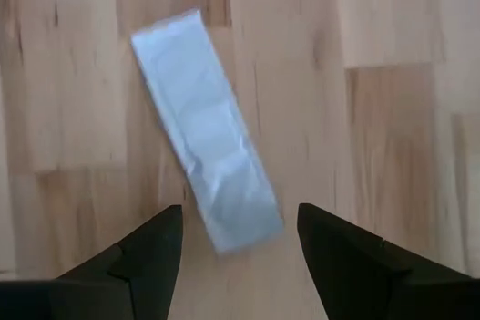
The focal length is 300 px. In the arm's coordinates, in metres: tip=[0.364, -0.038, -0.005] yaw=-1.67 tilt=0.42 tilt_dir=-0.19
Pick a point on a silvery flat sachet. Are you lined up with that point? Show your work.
Silvery flat sachet: at (207, 178)
Where the gripper would land: (243, 212)
Error right in the image: about -0.014 m
Error up in the image: about 0.013 m
Image right, in the arm's axes = (cos(yaw), sin(yaw)) = (cos(-1.67), sin(-1.67)) = (-0.099, -0.995)
Image up, in the arm's axes = (-sin(yaw), cos(yaw)) = (0.995, -0.099)
Move = error right * image right + error up * image up = -0.014 * (-0.099, -0.995) + 0.013 * (0.995, -0.099) = (0.014, 0.013) m
Goal = tip + move = (0.364, -0.038) + (0.014, 0.013) = (0.378, -0.025) m
Length of the move = sqrt(0.014^2 + 0.013^2) = 0.019 m
Lined up (within 0.02 m)? 0.019 < 0.02, so yes
